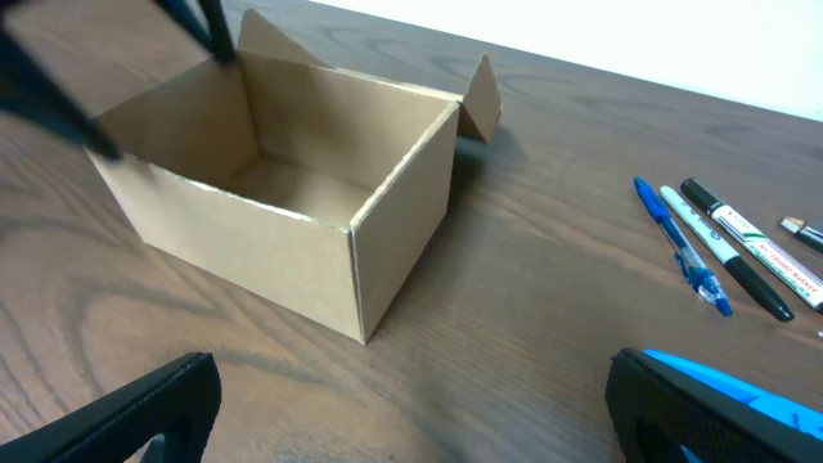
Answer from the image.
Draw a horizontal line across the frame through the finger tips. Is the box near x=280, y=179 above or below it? above
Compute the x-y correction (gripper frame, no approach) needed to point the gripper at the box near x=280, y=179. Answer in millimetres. left 113 millimetres, down 41 millimetres
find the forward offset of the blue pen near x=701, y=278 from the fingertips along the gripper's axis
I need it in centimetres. approx. 17.7 centimetres
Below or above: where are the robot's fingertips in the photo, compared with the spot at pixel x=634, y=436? above
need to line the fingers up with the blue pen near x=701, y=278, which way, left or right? right
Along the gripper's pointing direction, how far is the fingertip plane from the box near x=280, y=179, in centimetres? approx. 27.9 centimetres
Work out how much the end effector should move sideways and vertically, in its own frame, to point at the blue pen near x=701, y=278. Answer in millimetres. right 203 millimetres, down 79 millimetres
